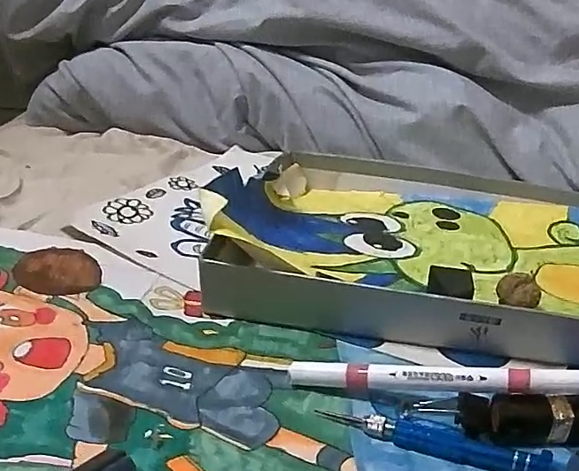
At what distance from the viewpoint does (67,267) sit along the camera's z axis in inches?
17.58

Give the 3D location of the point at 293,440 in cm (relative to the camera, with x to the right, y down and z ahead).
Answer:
(0.1, 9.7, 30.5)

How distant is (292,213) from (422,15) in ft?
0.866

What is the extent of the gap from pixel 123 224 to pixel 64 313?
141mm

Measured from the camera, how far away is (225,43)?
0.727 meters

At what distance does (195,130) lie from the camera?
0.727 meters

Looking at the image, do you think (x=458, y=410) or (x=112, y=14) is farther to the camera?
(x=112, y=14)

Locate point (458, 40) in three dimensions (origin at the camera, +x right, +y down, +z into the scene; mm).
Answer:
(166, -199, 634)

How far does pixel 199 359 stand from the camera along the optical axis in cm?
36.5

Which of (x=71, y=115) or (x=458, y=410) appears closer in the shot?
(x=458, y=410)

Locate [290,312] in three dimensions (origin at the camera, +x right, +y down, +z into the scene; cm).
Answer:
(0.1, 4.6, 39.6)

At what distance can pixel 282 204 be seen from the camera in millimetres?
570

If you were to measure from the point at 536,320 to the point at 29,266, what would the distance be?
1.107 feet

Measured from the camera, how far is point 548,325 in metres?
0.361

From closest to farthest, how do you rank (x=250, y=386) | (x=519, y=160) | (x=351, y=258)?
(x=250, y=386) < (x=351, y=258) < (x=519, y=160)

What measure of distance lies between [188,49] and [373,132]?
0.249 metres

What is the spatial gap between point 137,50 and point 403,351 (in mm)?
538

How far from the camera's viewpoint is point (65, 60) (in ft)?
2.623

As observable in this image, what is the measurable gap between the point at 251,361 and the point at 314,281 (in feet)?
0.195

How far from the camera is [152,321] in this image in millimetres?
396

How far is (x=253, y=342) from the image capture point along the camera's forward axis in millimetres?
386

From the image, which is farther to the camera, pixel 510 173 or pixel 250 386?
pixel 510 173

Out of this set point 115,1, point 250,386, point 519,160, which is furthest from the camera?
point 115,1
